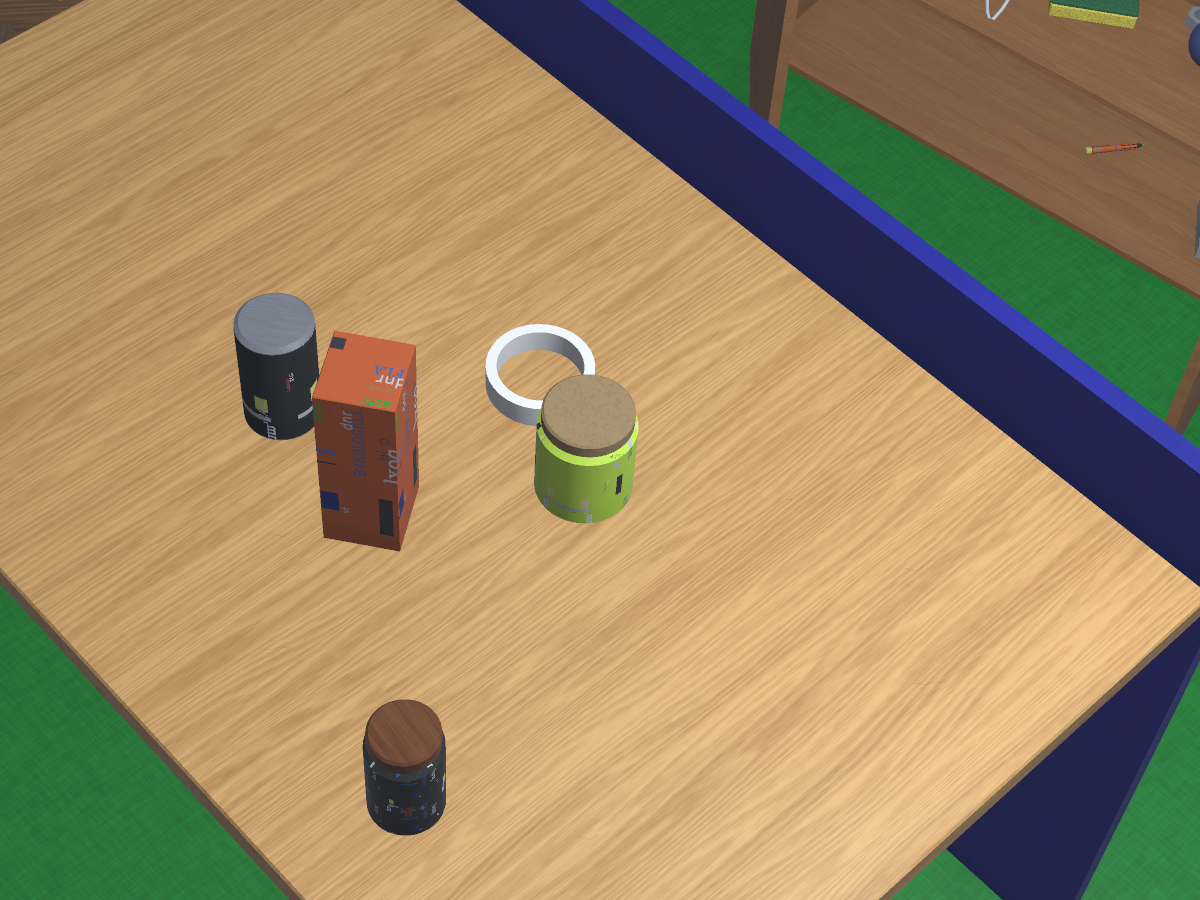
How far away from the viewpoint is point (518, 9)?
2.163 m

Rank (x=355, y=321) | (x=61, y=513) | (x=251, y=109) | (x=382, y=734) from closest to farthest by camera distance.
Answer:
(x=382, y=734), (x=61, y=513), (x=355, y=321), (x=251, y=109)

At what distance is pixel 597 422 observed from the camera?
1.793m

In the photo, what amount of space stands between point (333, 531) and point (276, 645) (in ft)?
0.363

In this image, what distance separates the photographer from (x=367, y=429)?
1711mm

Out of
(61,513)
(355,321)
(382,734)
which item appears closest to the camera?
(382,734)

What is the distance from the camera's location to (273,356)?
5.921ft

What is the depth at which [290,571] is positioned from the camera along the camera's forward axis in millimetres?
1819

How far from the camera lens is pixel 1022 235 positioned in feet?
9.807

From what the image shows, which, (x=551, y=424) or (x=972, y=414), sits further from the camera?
(x=972, y=414)

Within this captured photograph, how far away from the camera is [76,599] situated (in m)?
1.793

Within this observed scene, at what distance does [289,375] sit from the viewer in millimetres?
1828

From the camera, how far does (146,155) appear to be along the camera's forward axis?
2091 millimetres

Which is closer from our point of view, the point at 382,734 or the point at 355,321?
the point at 382,734

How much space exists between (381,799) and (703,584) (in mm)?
344

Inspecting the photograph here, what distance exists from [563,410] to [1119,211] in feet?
4.739

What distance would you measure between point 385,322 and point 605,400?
272mm

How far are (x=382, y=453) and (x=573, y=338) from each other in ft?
0.923

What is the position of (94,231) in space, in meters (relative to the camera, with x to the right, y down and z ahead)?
(-0.459, -0.198, 2.030)

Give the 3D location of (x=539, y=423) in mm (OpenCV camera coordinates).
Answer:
(-49, -21, 1812)

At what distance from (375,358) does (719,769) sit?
41.3 centimetres

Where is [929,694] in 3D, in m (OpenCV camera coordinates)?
(0.262, 0.194, 1.779)
